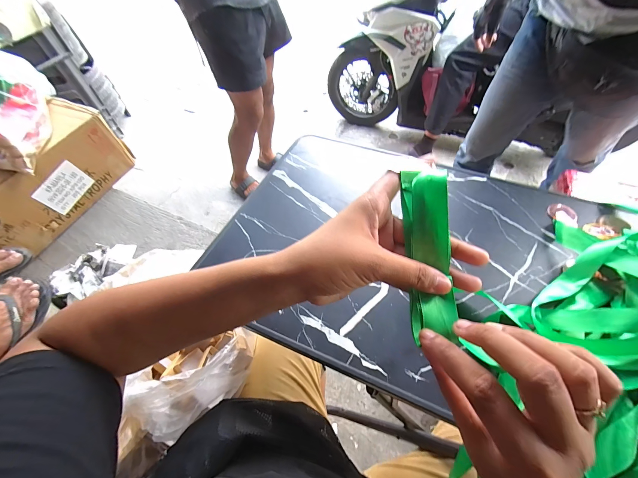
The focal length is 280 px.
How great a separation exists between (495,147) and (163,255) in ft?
3.55

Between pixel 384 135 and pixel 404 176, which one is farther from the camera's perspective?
pixel 384 135

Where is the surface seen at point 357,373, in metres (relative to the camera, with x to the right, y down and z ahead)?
(0.042, 0.148, 0.310)

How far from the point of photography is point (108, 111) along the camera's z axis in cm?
159.3

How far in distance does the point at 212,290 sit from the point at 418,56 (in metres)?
1.52

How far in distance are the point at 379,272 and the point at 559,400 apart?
0.11 m

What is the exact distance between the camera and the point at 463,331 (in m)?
0.17

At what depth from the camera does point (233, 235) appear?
428 mm

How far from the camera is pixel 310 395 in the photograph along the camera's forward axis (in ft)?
1.69

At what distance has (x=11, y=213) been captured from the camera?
0.88 metres

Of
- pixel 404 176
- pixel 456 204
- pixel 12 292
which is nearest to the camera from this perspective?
pixel 404 176

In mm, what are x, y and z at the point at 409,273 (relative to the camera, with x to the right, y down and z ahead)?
(61, 23, 191)

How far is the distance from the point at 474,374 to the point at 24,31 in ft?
5.50

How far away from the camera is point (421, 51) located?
128.8cm

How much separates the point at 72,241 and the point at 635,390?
1407 mm

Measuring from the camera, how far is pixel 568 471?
140mm

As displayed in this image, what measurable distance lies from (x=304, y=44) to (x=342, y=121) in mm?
536

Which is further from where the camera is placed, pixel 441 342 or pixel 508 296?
pixel 508 296

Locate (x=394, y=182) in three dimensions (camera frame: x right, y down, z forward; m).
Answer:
(0.061, -0.046, 0.228)

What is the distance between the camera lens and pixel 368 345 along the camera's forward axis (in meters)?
0.33

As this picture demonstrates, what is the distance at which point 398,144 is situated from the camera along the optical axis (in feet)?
5.71

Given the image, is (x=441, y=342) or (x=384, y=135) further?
(x=384, y=135)

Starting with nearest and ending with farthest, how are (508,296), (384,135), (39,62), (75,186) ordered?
(508,296)
(75,186)
(39,62)
(384,135)
